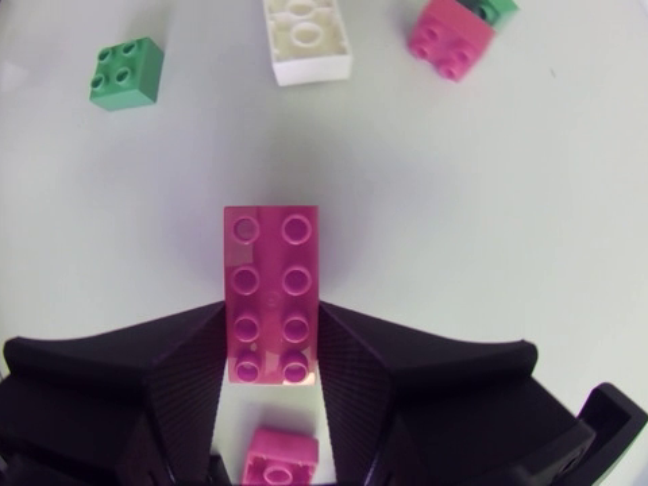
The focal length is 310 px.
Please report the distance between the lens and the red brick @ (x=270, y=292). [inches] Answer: 3.9
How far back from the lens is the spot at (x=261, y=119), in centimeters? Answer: 12.6
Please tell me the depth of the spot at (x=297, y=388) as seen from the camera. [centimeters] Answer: 13.1
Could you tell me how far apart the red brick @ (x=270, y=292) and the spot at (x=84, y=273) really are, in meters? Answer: 0.111
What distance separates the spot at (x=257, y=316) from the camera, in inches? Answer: 3.9
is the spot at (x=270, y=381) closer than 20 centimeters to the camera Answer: Yes
